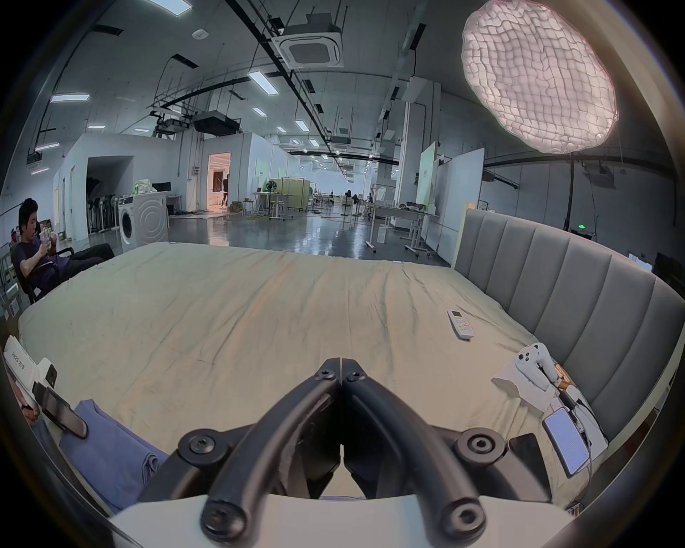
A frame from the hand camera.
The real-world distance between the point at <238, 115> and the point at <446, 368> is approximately 854 centimeters.
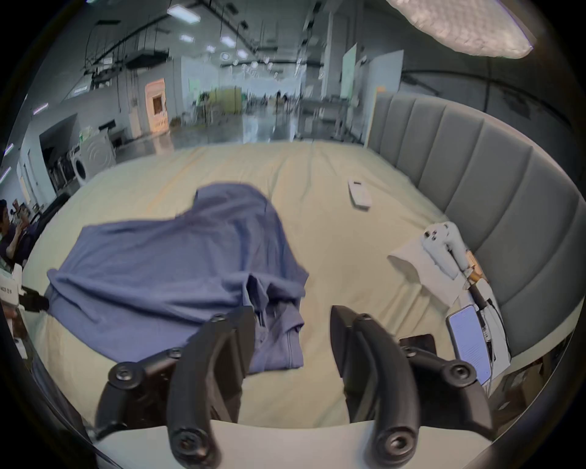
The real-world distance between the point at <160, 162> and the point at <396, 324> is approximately 102 centimeters.
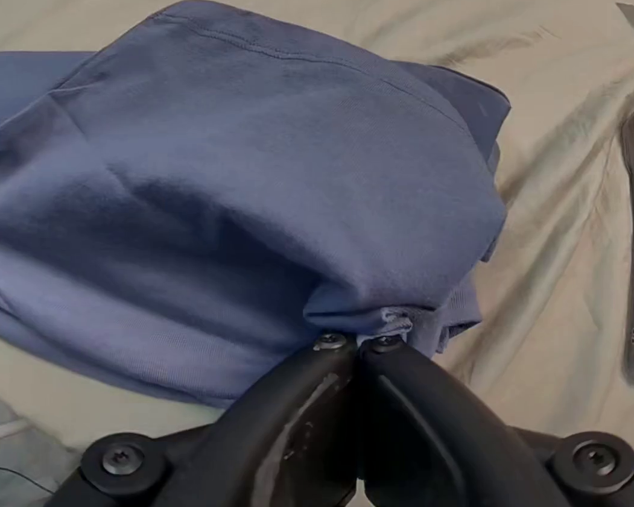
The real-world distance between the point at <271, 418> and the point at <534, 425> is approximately 11 centimeters.
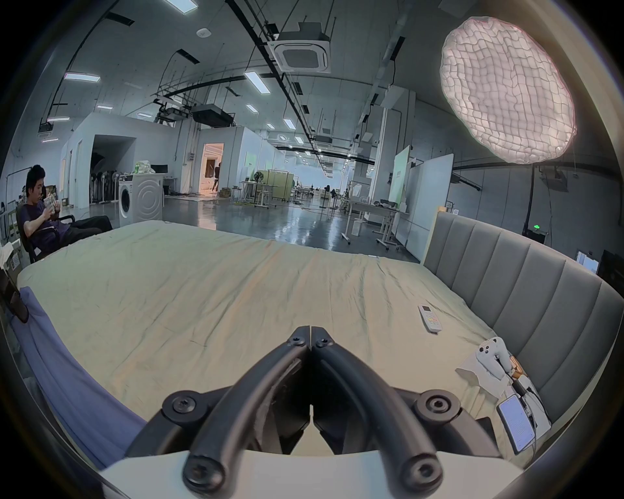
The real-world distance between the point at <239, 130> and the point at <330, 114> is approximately 376 centimeters.
